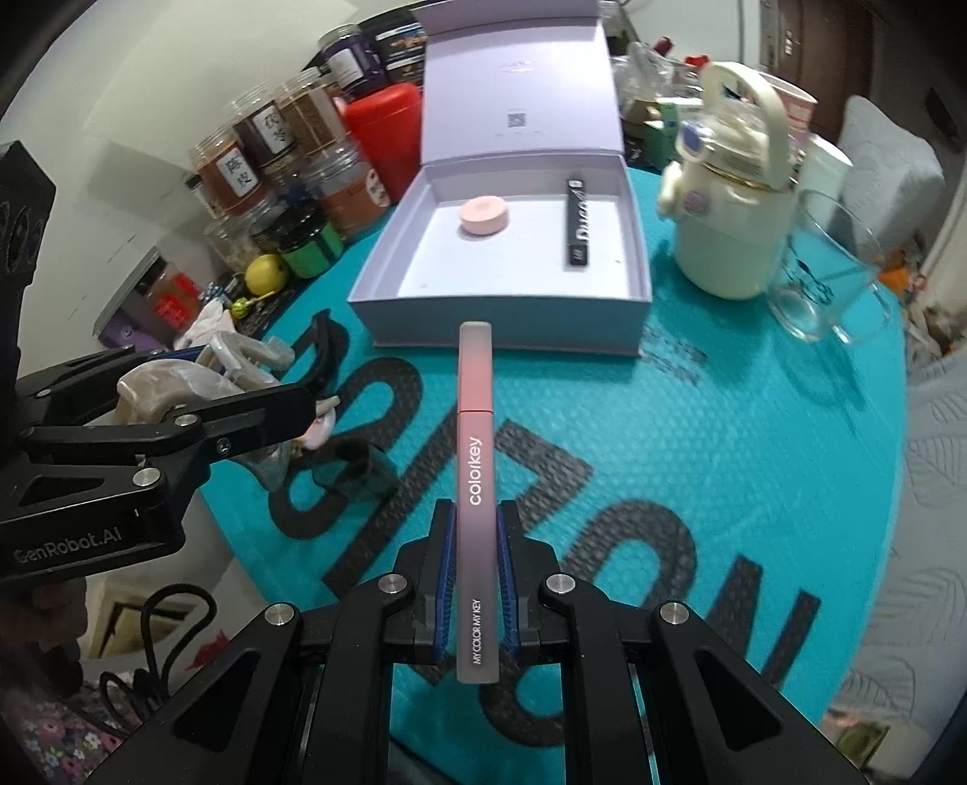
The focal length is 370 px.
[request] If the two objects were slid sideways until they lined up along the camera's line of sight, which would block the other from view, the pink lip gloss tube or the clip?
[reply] the clip
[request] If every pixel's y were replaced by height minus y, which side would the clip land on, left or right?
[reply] left
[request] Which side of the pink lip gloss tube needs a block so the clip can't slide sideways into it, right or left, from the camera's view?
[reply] left
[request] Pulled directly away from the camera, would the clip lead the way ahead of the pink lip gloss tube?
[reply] no
